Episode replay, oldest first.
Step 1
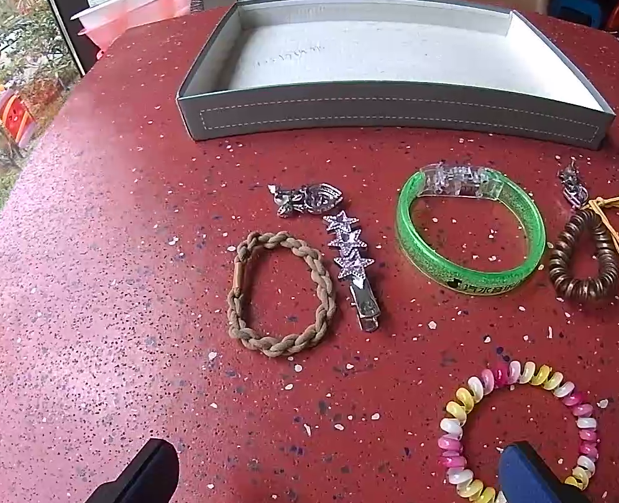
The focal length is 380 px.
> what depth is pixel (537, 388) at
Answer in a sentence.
Relative to the camera, pixel (537, 388) sits at a depth of 13.4 cm.
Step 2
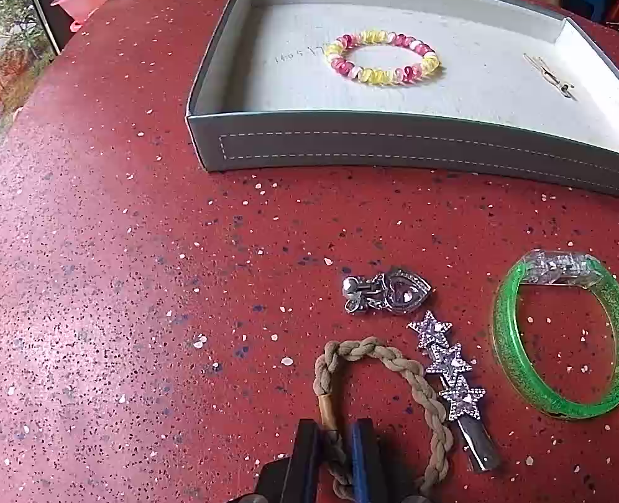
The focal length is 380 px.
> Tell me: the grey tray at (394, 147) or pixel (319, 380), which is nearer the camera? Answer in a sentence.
Between the grey tray at (394, 147) and pixel (319, 380), the one closer to the camera is pixel (319, 380).
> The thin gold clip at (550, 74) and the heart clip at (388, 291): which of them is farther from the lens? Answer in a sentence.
Between the thin gold clip at (550, 74) and the heart clip at (388, 291), the one lying at greater depth is the thin gold clip.
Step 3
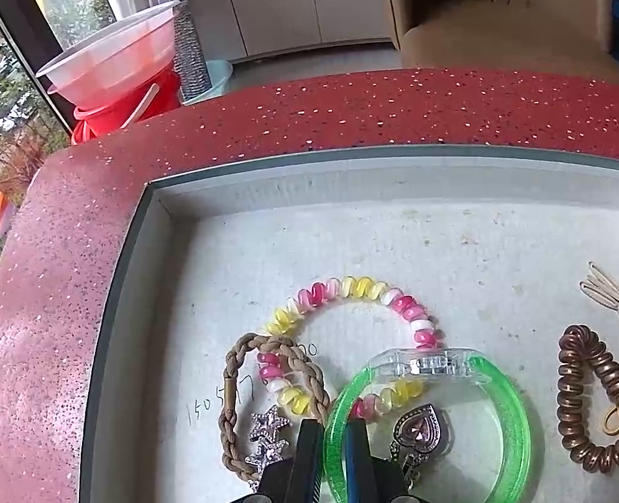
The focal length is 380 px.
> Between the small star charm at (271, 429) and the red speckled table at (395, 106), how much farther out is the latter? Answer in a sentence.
Along the optical axis, the red speckled table at (395, 106) lies beyond the small star charm at (271, 429) by 12.3 cm.
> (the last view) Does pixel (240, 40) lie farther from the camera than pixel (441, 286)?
yes
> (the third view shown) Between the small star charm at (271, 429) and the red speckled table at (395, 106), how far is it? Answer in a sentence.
Going straight from the red speckled table at (395, 106) to the small star charm at (271, 429) covers 22.3 cm.
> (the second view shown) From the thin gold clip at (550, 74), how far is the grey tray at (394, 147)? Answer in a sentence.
The distance of the thin gold clip at (550, 74) from the grey tray at (394, 147) is about 19.9 cm.
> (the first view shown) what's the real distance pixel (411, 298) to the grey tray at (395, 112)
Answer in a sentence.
distance from pixel (411, 298) to the grey tray at (395, 112) is roughly 12.3 cm
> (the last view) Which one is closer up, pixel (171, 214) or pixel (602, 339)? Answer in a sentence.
In the depth comparison of pixel (171, 214) and pixel (602, 339), the closer one is pixel (602, 339).
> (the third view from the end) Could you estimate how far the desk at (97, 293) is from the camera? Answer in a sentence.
Along the camera's viewing axis, the desk at (97, 293) is 18.2 cm out.
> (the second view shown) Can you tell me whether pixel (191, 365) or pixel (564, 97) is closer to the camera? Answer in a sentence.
Checking pixel (191, 365) against pixel (564, 97), the one with less depth is pixel (191, 365).
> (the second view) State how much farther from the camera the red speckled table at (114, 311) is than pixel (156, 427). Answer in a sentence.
With pixel (156, 427) set to zero depth, the red speckled table at (114, 311) sits at 2.3 cm.
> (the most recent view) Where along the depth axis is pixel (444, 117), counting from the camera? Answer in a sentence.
Relative to the camera, pixel (444, 117) sits at a depth of 24.1 cm.
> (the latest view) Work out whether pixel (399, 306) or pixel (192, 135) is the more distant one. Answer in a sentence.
Of pixel (399, 306) and pixel (192, 135), the one sitting further away is pixel (192, 135).
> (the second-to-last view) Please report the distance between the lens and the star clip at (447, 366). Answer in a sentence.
Relative to the camera, the star clip at (447, 366) sits at a depth of 13.0 cm.
